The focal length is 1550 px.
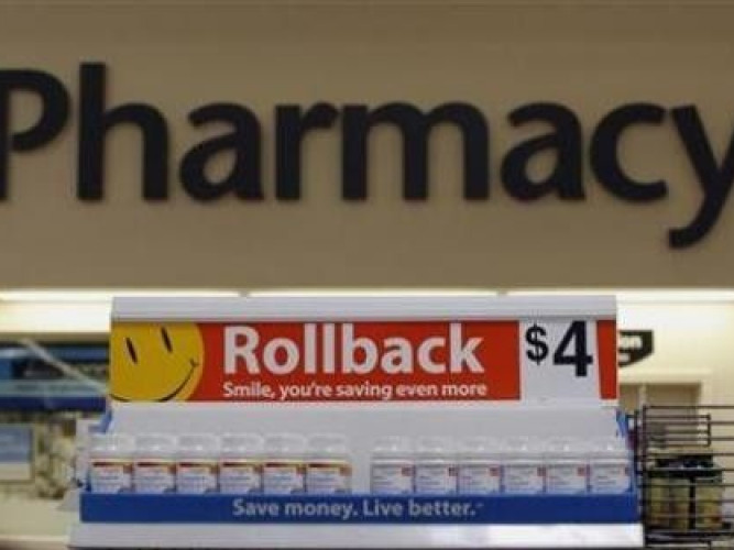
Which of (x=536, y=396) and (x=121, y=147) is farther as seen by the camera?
(x=121, y=147)

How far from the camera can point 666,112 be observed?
1039 cm

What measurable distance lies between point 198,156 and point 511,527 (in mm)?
7214

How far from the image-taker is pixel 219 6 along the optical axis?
34.7 ft

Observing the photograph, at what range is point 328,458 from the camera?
3.59 m

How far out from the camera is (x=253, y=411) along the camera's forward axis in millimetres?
3844

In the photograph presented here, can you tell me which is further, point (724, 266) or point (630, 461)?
point (724, 266)

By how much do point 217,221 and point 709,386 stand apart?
3555mm

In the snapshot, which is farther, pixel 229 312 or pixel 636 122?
pixel 636 122

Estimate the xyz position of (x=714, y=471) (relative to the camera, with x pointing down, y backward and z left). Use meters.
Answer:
(0.48, -3.78, -0.85)

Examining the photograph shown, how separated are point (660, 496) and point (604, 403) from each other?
264mm

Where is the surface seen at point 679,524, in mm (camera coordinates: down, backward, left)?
(607, -3778, -761)

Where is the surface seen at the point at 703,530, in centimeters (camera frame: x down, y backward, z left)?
(62, -376, -81)

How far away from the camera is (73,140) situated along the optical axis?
10488 mm

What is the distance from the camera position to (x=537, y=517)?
11.5 ft

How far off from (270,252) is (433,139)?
4.36ft

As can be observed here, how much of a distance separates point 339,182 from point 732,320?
2886 mm

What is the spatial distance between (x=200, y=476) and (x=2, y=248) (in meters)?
7.15

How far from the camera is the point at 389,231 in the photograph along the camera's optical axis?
33.9ft

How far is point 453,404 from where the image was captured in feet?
12.5

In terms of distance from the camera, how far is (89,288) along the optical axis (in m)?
10.4
